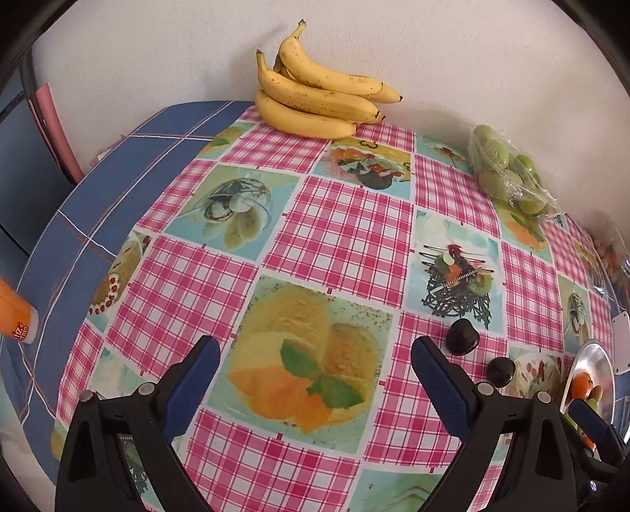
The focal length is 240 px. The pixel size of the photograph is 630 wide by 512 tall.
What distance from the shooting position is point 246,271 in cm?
20.2

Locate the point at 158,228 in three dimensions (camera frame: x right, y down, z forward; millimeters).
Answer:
(-171, -47, 223)

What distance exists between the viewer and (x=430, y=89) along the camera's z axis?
27.4cm

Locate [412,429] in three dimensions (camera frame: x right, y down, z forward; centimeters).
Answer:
(7.4, 12.0, 14.3)

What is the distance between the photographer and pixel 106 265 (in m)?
0.199

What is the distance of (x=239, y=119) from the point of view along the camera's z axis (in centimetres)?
34.1

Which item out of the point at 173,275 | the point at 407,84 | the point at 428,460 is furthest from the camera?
the point at 407,84

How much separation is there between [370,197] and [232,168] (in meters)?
0.169

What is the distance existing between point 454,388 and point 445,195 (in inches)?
10.32

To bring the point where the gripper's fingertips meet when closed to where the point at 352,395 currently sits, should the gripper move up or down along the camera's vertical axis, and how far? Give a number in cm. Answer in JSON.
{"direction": "down", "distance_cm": 5.5}

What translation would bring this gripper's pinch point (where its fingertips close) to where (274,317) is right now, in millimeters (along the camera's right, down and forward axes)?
(-31, 1, 54)

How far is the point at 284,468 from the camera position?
0.127 meters

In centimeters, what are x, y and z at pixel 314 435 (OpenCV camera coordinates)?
(0.1, 11.6, 14.2)

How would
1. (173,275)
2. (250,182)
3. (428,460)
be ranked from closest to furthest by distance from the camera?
(428,460)
(173,275)
(250,182)

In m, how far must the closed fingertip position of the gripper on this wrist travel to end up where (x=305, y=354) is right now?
0.050

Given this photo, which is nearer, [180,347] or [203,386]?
[203,386]

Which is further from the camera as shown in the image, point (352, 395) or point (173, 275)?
point (173, 275)

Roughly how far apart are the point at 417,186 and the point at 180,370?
0.294m

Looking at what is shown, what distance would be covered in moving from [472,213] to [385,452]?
0.905 feet

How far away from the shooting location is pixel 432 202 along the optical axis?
0.250m

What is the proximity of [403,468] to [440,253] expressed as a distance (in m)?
0.199

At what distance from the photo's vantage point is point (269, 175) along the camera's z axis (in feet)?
0.853

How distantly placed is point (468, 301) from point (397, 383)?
0.106 metres

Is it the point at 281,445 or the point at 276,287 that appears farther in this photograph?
the point at 276,287

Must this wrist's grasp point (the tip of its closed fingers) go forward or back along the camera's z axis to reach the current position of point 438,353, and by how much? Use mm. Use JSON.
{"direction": "back", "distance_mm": 40}

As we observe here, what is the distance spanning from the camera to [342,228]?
0.228 meters

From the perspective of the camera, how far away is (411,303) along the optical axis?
193mm
